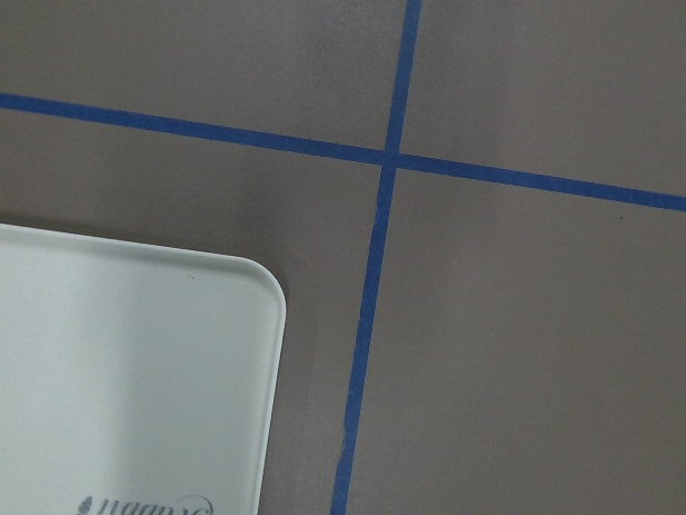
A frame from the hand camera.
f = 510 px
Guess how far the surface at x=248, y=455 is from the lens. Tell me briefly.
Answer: Looks like 34.1 cm.
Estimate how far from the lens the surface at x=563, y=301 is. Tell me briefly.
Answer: I'd estimate 35.3 cm.
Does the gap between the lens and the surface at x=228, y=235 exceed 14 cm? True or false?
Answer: True.
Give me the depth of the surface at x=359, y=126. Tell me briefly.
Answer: About 34.8 cm from the camera.
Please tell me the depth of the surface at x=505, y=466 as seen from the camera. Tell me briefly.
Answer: Its depth is about 35.1 cm.
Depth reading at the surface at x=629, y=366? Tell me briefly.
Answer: 35.5 cm, roughly.
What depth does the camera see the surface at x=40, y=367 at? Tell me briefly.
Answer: Maybe 33.6 cm.
